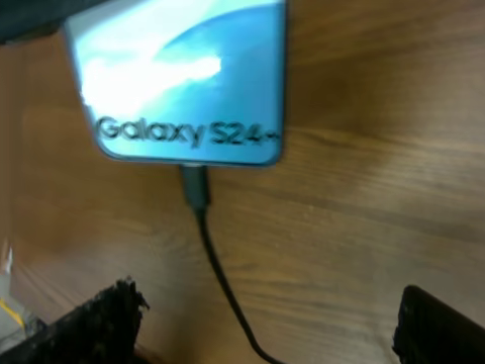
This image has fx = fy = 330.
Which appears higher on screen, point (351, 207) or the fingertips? Point (351, 207).
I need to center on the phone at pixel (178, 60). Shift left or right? Left.
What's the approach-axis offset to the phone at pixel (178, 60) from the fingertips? 41 mm.
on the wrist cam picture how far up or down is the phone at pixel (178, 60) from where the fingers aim Up by 63 mm.
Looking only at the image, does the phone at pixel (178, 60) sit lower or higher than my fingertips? Higher.
